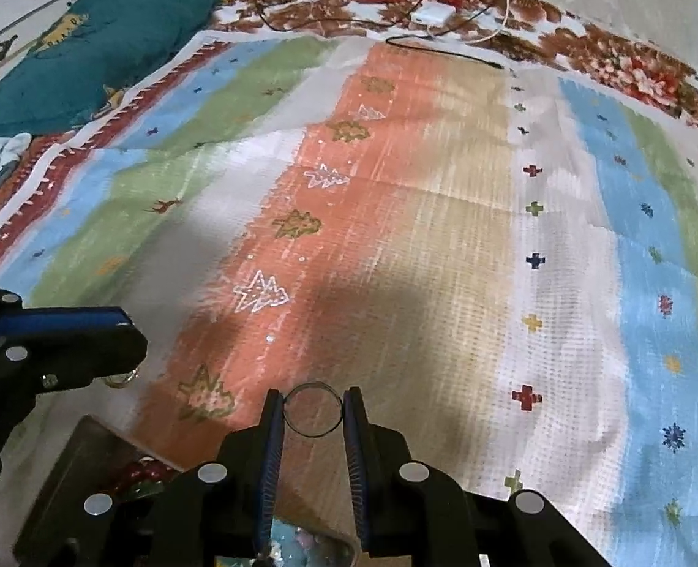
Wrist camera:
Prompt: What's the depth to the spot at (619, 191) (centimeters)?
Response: 31.7 cm or so.

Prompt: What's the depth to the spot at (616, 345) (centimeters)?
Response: 22.0 cm or so.

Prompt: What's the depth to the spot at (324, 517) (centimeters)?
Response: 17.3 cm or so.

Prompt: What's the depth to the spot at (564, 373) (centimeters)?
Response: 21.6 cm or so.

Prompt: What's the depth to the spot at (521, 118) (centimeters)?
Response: 41.6 cm or so.

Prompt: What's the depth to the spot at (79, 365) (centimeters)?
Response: 9.0 cm or so.

